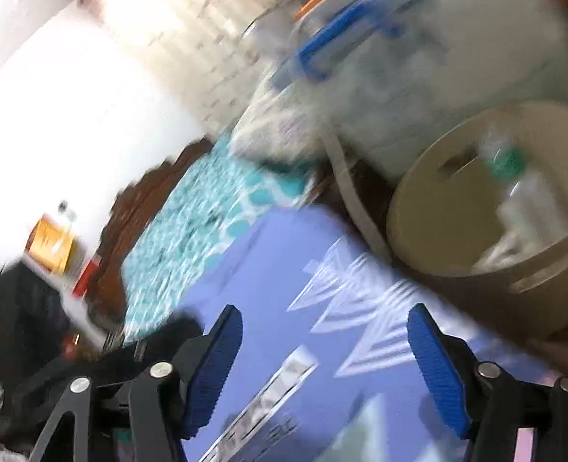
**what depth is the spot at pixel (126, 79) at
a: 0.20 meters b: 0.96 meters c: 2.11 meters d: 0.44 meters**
c

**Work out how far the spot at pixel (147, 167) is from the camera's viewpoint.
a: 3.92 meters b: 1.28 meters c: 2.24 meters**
c

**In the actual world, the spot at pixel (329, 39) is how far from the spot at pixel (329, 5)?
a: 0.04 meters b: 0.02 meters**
a

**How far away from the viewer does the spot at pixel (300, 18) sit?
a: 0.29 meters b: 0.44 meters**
a

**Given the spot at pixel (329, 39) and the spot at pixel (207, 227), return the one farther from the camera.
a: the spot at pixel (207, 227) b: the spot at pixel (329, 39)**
a

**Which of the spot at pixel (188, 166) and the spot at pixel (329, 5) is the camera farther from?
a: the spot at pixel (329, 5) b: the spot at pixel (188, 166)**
b

